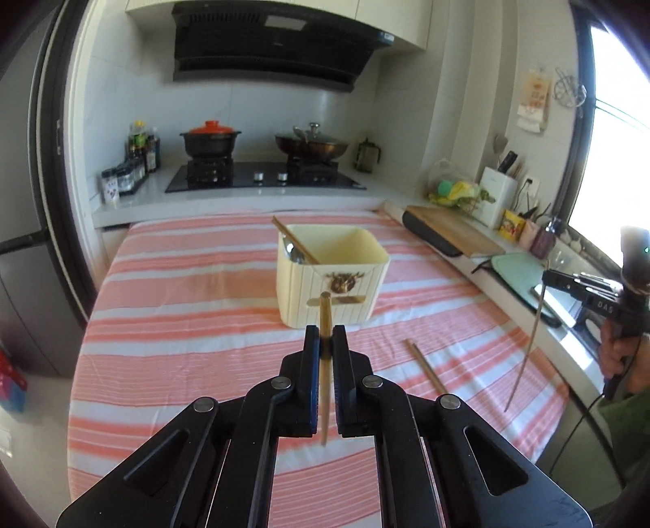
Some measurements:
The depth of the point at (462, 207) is 94 centimeters.
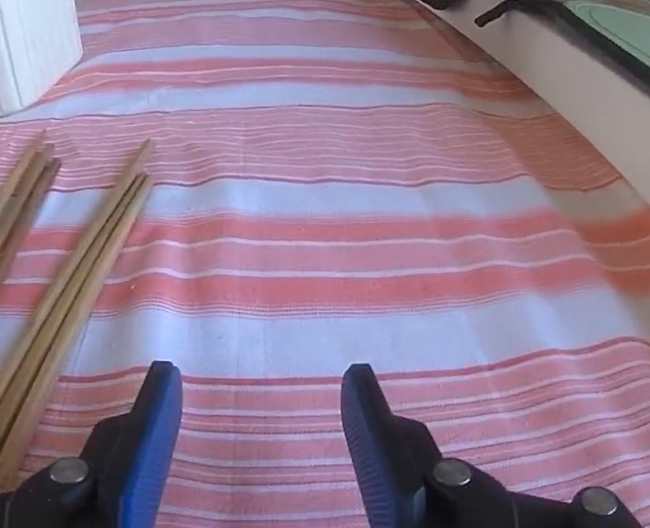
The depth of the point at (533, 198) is 23 centimeters.
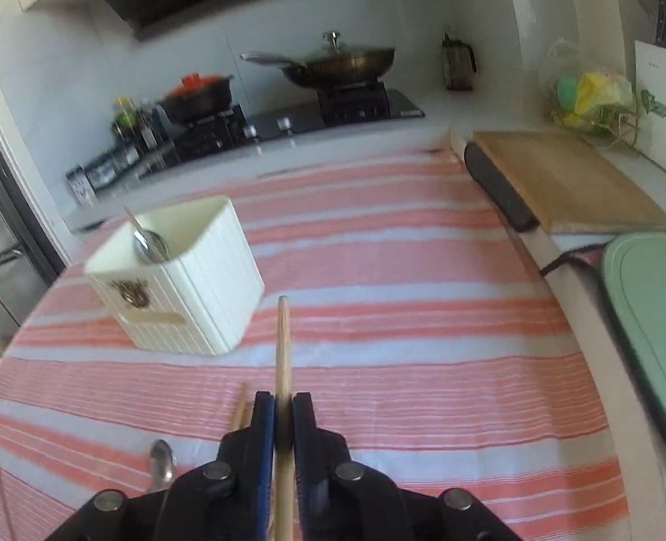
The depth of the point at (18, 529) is 17 centimeters.
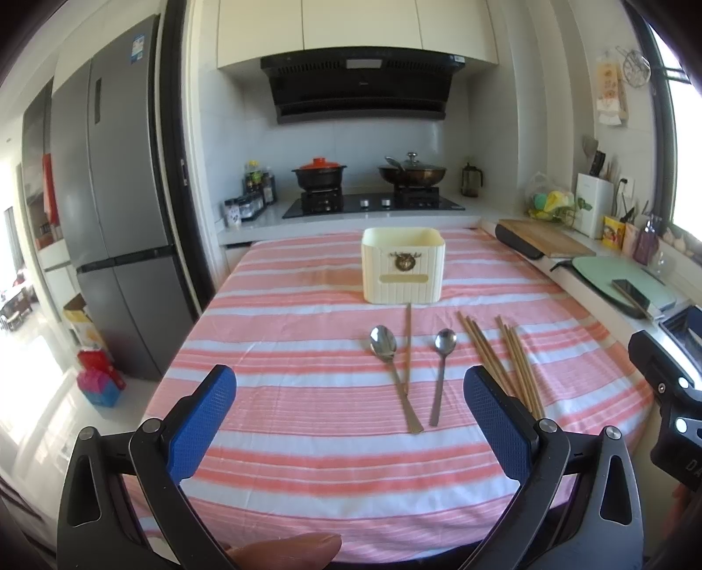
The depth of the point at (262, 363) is 41 centimeters.
